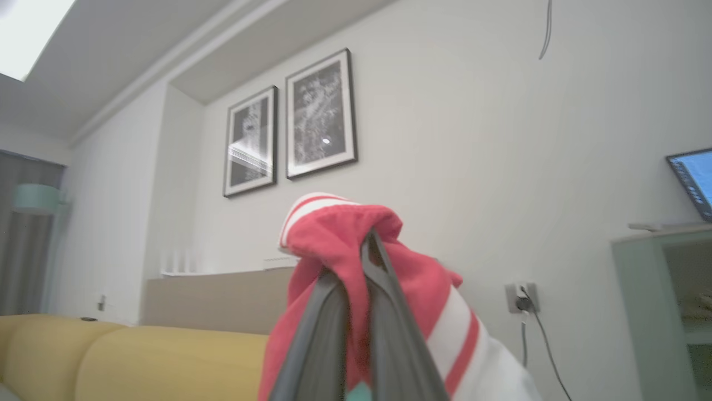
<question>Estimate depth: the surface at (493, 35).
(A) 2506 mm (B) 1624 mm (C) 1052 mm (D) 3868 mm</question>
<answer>C</answer>
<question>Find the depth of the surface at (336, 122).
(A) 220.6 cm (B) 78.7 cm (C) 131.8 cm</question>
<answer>C</answer>
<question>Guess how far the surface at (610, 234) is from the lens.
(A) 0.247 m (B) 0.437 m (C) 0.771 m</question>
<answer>C</answer>
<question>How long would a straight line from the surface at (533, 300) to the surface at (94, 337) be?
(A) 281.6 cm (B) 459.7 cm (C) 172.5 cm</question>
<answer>C</answer>
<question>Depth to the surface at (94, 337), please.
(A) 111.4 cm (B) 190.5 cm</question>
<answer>A</answer>
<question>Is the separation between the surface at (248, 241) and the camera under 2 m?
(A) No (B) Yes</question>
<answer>B</answer>
